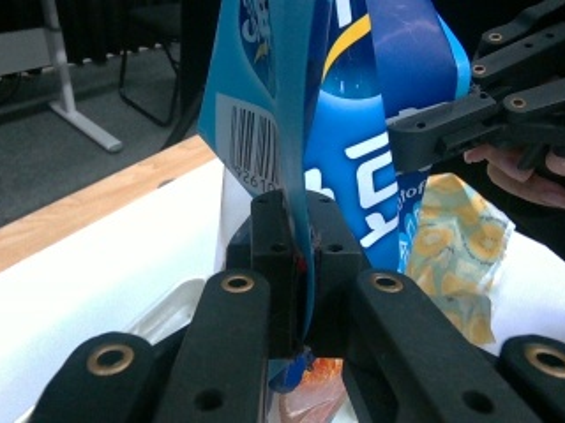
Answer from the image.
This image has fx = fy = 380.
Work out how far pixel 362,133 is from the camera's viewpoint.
The range from the camera to pixel 362,133 is 11.5cm.
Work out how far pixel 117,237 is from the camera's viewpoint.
The range from the camera to pixel 117,237 is 41.9cm.
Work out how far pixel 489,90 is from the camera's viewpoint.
The range from the camera to pixel 489,90 is 16.8cm.
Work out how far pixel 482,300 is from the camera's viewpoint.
The range from the camera to pixel 482,300 is 34.9cm.
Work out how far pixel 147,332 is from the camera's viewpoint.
The range from the camera to pixel 147,332 is 32.3cm.
